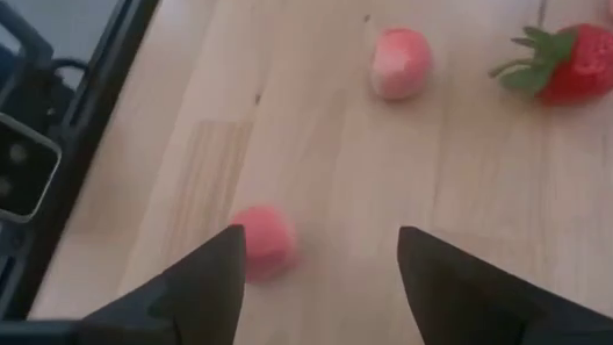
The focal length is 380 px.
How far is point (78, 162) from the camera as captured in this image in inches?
8.05

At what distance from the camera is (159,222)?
0.187 metres

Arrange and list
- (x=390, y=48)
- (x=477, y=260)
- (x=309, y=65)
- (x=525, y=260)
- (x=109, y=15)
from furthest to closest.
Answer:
(x=109, y=15) > (x=309, y=65) > (x=390, y=48) > (x=525, y=260) > (x=477, y=260)

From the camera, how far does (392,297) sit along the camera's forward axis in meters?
0.154

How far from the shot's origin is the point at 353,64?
0.202 meters

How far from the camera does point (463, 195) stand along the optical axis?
0.542ft

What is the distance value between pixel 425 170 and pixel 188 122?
12.7 centimetres

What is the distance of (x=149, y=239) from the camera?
184 millimetres

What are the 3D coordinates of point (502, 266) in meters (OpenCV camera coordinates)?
(0.078, 0.038, 0.151)

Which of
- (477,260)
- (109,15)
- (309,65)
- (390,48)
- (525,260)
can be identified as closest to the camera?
(477,260)

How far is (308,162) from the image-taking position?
18.5cm

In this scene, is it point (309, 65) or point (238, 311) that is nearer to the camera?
point (238, 311)

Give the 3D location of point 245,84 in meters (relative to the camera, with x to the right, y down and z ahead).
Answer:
(-0.034, -0.049, 0.211)

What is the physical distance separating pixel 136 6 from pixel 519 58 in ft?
0.757

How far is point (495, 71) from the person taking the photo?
0.183m

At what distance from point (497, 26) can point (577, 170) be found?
0.083 meters

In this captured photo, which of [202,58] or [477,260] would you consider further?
[202,58]

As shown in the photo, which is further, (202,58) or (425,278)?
(202,58)

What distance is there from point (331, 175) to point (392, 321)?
0.069 m

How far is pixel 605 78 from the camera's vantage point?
0.158 metres

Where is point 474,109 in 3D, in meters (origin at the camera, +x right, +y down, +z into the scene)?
(0.078, -0.029, 0.180)

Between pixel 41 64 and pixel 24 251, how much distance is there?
0.101m

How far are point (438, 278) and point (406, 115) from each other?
116mm
